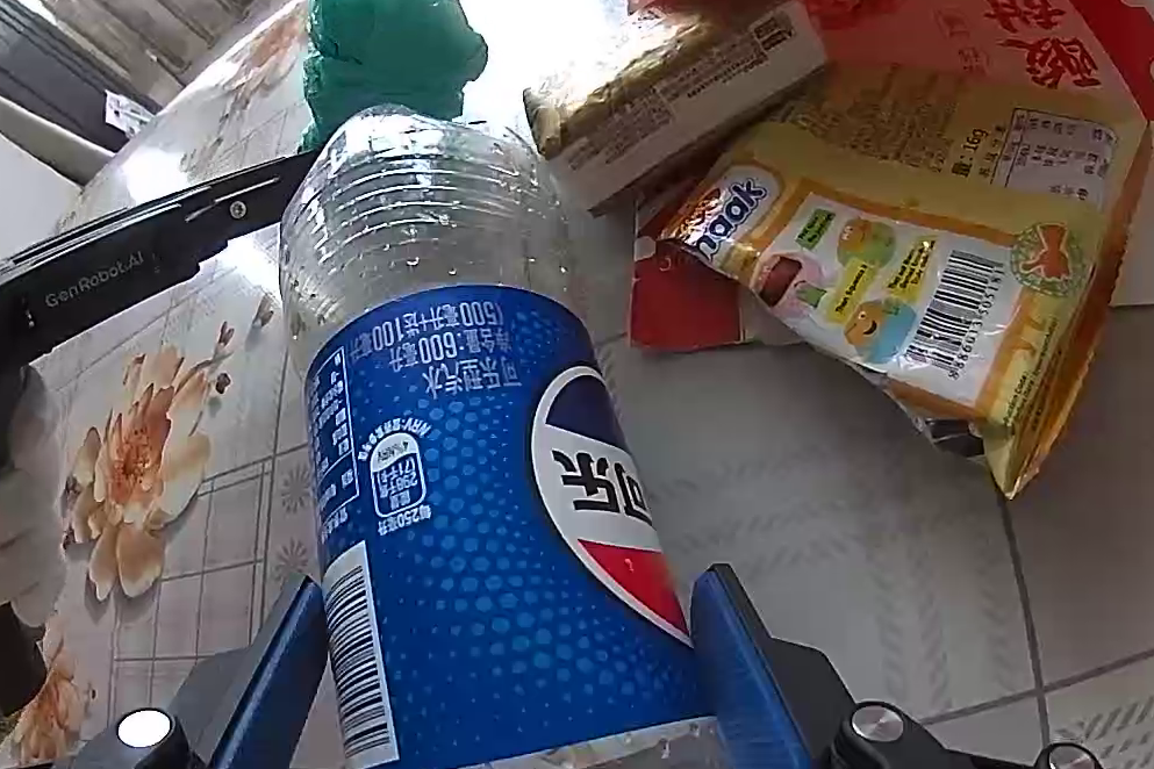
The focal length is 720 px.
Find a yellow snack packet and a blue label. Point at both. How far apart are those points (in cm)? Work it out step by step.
Yellow snack packet: at (934, 228), depth ≈ 12.2 cm
Blue label: at (502, 610), depth ≈ 9.3 cm
Gap in the image plane ≈ 10.7 cm
Depth gap = 12.2 - 9.3 = 2.9 cm
Distance = √(gap in the image plane² + depth gap²) = √(10.7² + 2.9²) = 11.1 cm
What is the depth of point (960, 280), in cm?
11.4
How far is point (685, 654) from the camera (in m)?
0.098
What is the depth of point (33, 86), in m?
1.283
